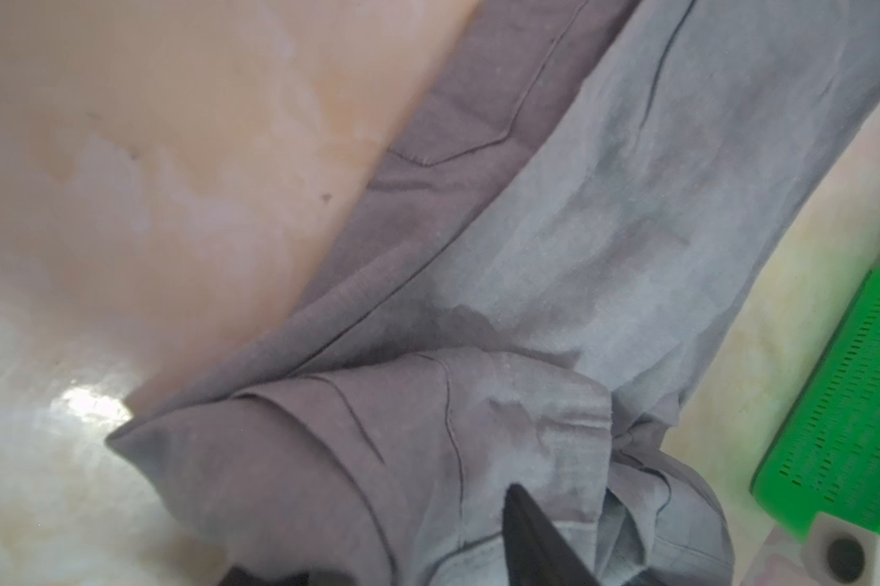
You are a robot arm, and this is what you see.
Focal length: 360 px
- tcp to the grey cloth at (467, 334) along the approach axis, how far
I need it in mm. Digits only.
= 48
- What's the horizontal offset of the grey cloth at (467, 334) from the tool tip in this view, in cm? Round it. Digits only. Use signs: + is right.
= 2
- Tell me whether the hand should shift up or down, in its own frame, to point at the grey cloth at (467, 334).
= up
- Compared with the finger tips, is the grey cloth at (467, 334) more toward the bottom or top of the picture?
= top
